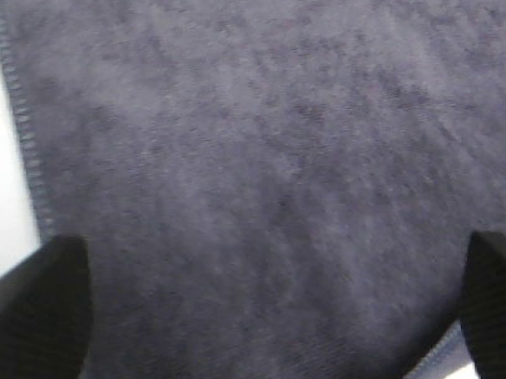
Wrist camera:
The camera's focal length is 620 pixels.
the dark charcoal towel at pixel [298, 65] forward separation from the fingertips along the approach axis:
0.15 m
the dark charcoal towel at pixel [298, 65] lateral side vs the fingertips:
right
